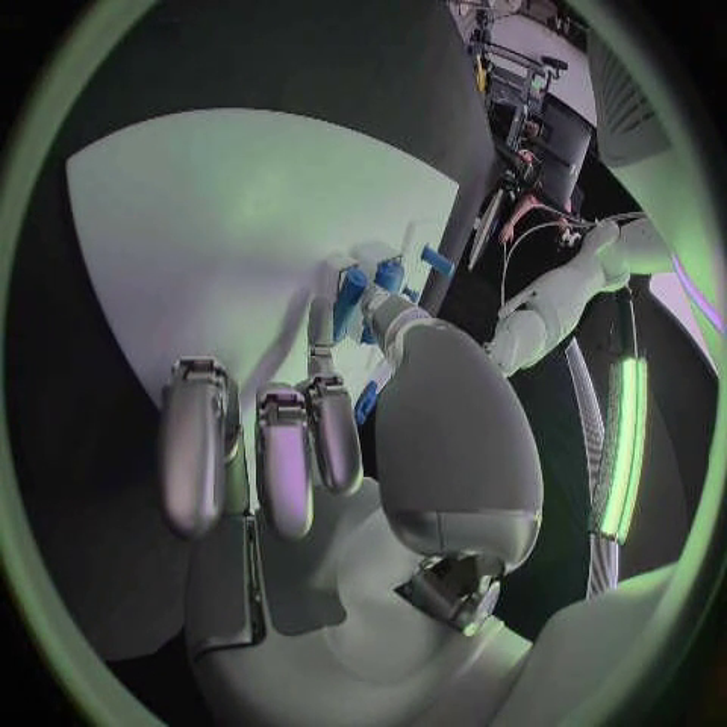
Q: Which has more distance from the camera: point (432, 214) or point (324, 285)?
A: Point (432, 214).
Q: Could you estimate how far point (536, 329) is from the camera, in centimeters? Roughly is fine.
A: Approx. 28 cm.
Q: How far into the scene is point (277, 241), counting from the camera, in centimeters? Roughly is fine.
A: Approx. 9 cm.
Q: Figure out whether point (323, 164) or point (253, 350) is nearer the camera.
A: Point (323, 164).
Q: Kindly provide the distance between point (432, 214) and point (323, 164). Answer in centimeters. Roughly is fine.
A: Approx. 19 cm.
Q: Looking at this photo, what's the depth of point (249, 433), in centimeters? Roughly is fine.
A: Approx. 14 cm.
